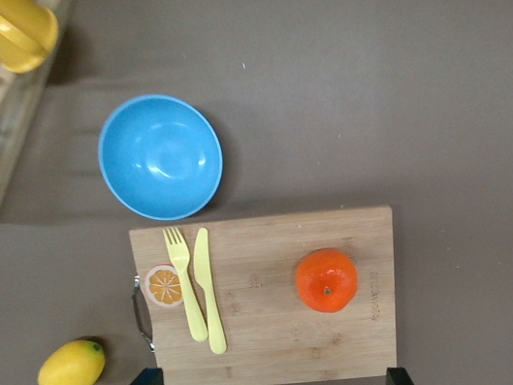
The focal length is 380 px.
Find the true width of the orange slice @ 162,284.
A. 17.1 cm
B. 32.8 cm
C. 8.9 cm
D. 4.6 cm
D. 4.6 cm

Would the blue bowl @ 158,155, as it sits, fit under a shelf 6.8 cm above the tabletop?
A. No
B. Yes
B. Yes

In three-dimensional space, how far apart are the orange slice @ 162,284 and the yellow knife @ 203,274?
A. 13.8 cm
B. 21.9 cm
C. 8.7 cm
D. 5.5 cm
D. 5.5 cm

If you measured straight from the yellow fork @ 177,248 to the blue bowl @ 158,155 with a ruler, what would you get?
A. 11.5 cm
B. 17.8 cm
A. 11.5 cm

